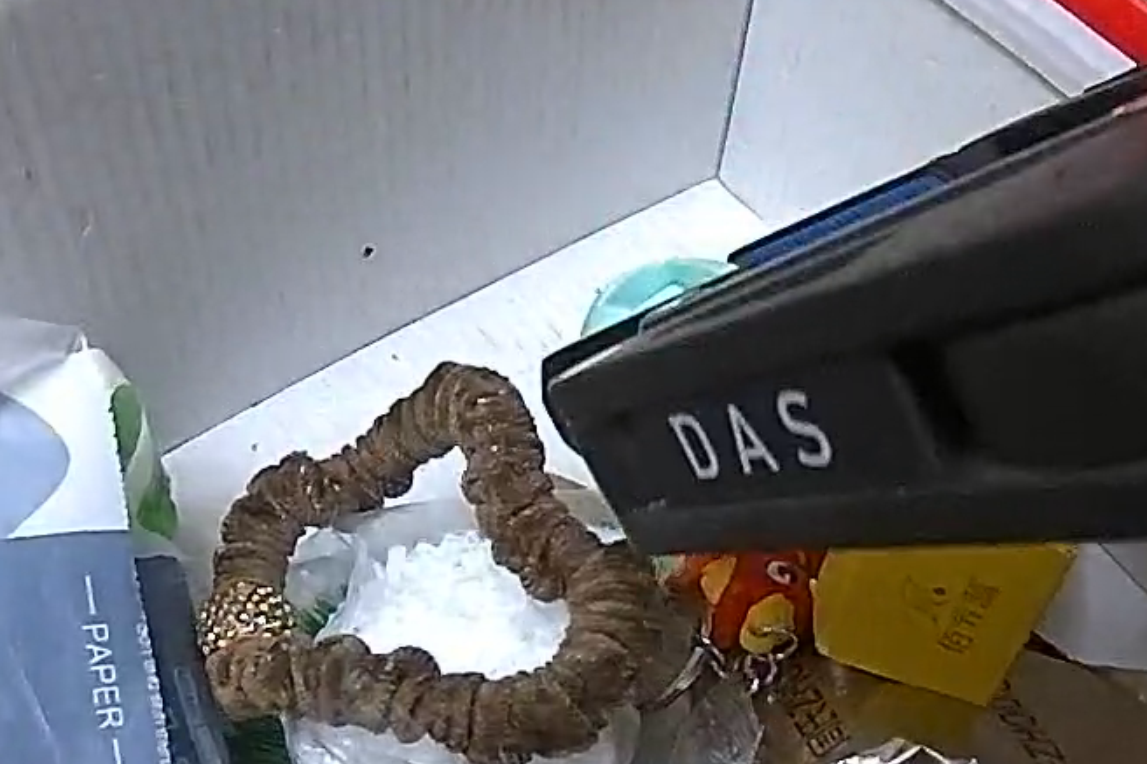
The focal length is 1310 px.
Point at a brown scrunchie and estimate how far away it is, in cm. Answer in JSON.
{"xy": [614, 654], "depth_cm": 15.9}
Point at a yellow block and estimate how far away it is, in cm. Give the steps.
Location: (915, 616)
Endpoints: (815, 625), (1034, 625)
Size in pixels = 1034 - 815 = 219 px
Actual size ~ 3.3 cm
Distance = focal length * actual size / size in pixels = 1310 * 3.3 / 219 = 19.7 cm
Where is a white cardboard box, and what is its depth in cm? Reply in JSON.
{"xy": [322, 135], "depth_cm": 21.5}
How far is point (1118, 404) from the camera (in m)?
0.07
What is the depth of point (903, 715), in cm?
18.8
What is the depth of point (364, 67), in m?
0.21
